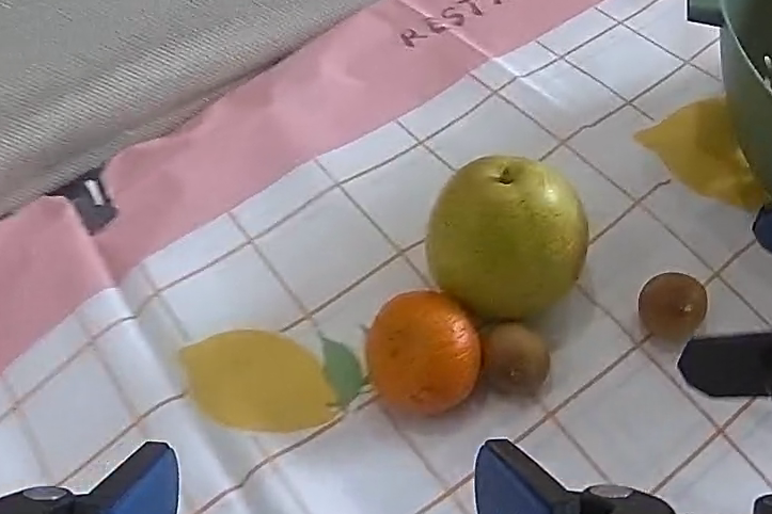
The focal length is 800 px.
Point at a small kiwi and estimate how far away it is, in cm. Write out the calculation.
Pixel: (514, 357)
Opposite edges: (516, 323), (516, 395)
Size in pixels = 395 − 323 = 72 px
Real size ≈ 2.7 cm
Depth = focal length × real size ÷ size in pixels = 800 × 2.7 ÷ 72 = 30.0 cm
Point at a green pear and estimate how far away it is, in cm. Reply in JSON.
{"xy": [505, 222], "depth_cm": 27.5}
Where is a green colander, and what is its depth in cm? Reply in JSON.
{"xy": [759, 5], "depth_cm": 34.4}
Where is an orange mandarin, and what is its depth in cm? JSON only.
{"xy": [421, 352], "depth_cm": 28.3}
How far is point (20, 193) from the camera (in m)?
0.436
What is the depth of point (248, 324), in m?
0.338
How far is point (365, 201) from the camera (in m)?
0.364
